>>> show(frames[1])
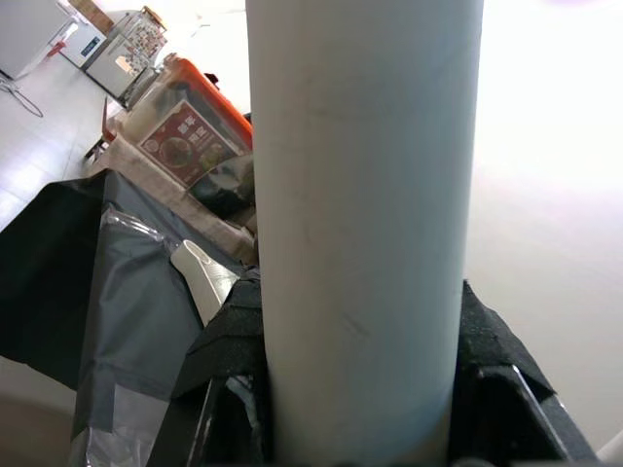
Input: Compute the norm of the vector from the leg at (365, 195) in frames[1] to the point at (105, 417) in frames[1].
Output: About 0.297 m.
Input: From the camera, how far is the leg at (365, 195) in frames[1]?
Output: About 0.056 m.
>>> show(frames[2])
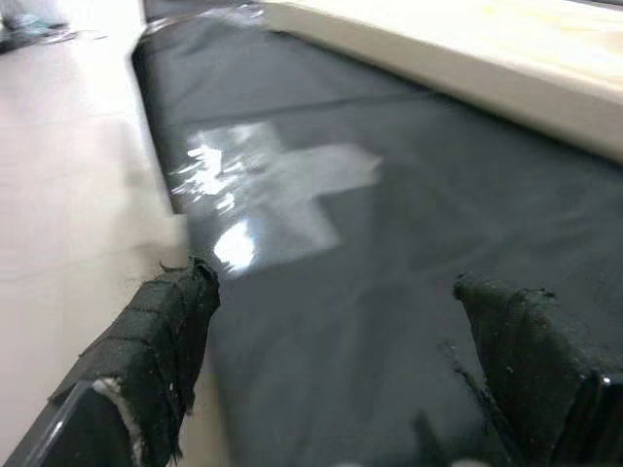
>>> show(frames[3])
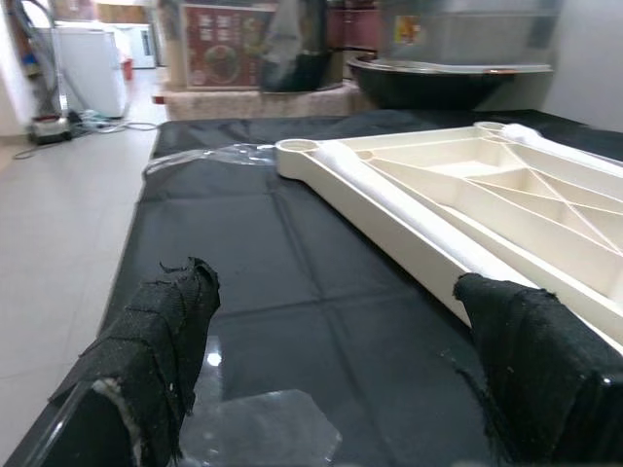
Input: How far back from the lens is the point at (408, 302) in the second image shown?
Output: About 0.170 m.
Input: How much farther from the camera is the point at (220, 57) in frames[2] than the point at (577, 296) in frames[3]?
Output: 0.128 m.
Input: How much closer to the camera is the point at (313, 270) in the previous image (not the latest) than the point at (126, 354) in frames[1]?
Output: 0.156 m.
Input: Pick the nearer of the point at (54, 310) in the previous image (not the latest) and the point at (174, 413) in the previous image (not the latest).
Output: The point at (174, 413) in the previous image (not the latest).
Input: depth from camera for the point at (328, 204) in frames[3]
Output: About 0.406 m.
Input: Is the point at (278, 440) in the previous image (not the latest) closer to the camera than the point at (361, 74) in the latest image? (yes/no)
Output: Yes.
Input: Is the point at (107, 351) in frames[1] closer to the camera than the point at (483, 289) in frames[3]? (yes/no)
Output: No.
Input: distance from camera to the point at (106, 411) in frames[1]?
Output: About 0.278 m.
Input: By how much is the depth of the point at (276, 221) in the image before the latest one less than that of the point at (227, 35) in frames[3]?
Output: 0.710 m.
